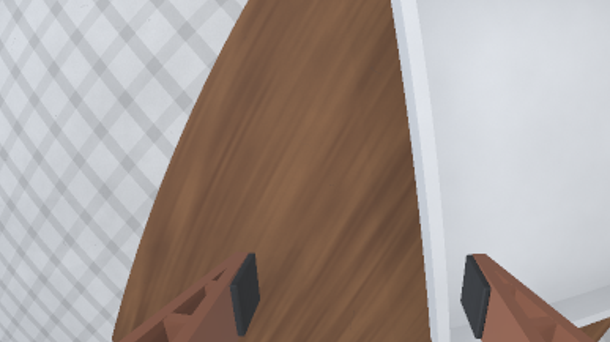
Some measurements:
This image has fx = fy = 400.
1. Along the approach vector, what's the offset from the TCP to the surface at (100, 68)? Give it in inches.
2.8 in or so.
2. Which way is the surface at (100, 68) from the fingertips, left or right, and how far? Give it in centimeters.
Probably 13.9 cm left.
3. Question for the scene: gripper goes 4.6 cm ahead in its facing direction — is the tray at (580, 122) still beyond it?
Yes.
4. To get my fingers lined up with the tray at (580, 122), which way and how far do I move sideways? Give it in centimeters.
About 11.9 cm right, I think.
